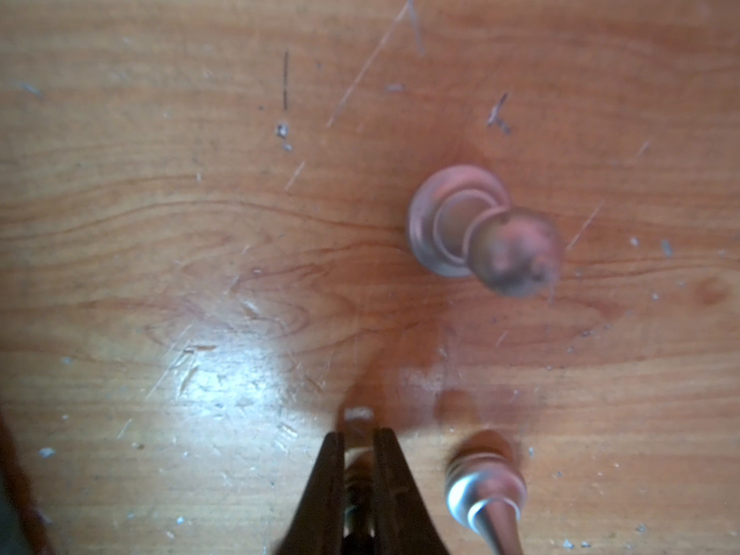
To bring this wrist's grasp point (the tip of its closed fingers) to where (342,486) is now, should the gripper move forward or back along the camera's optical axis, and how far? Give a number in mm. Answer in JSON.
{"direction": "back", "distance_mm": 20}

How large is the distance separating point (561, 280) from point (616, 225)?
0.019 meters

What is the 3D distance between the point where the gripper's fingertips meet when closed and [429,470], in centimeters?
2.8

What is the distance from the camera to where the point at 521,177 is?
8.0 cm

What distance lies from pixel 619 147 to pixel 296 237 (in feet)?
0.276

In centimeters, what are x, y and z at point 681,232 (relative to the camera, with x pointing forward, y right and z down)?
(8.6, 8.4, -1.1)

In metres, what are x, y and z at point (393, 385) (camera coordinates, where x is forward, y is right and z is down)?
(0.096, 0.007, 0.031)

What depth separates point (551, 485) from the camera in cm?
11.2

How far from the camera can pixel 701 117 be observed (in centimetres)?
7.8

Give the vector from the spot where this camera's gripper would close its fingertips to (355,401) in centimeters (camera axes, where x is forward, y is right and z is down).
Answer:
(0.1, -0.2, -1.3)

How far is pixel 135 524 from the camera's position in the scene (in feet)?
0.355

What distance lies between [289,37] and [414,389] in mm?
93

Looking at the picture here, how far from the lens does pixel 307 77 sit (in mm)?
70

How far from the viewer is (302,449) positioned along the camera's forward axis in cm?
10.2

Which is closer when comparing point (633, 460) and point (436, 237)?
point (436, 237)

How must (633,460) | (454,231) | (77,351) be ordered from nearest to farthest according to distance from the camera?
(454,231) → (77,351) → (633,460)

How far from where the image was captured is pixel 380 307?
88 millimetres

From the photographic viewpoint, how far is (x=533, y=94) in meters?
0.074

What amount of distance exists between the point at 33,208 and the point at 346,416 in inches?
3.91

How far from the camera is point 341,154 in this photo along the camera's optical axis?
0.248 ft

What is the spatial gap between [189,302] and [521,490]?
11.1 centimetres

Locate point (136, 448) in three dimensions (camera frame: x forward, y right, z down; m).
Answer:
(0.099, -0.075, 0.051)

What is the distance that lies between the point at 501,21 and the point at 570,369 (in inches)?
3.56

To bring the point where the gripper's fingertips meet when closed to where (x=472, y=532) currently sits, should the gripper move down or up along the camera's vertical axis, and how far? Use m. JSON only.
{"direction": "down", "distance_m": 0.038}

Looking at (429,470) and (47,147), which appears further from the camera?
(429,470)

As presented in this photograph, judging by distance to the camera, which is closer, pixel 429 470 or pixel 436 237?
pixel 436 237

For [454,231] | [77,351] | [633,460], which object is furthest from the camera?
[633,460]
